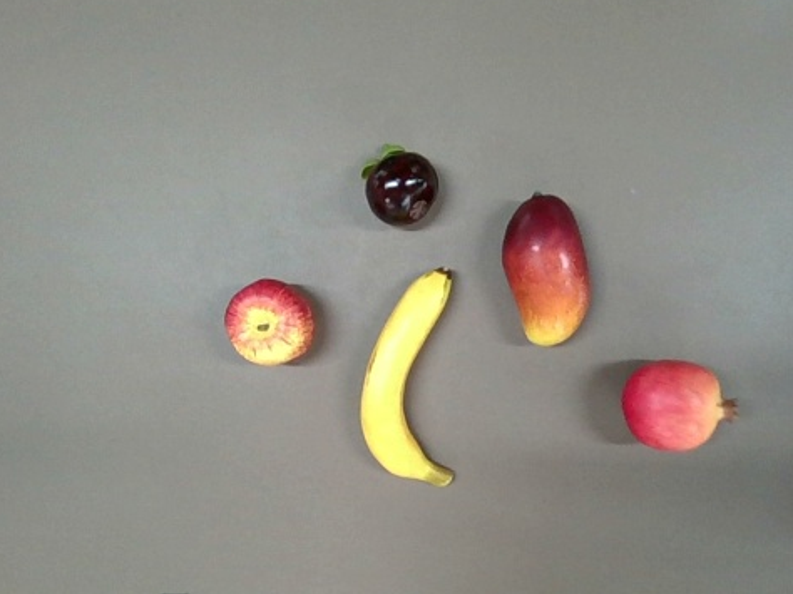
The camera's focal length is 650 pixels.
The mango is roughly 2.5 inches across.
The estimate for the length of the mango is 4.6 inches.
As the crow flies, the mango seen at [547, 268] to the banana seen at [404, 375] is 5.9 inches.
